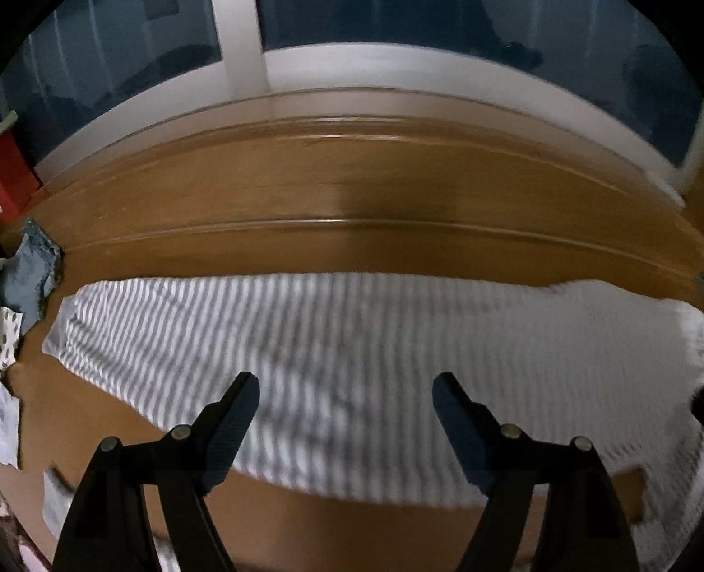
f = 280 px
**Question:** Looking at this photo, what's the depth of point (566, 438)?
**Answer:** 11.3 cm.

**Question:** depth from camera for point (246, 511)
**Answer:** 10.4 cm.

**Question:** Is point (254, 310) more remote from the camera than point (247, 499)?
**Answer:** Yes.

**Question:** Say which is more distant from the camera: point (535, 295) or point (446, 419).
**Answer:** Point (535, 295).

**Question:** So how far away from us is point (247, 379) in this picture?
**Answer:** 10.6 cm.

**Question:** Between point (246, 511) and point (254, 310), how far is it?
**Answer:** 12.4 cm.

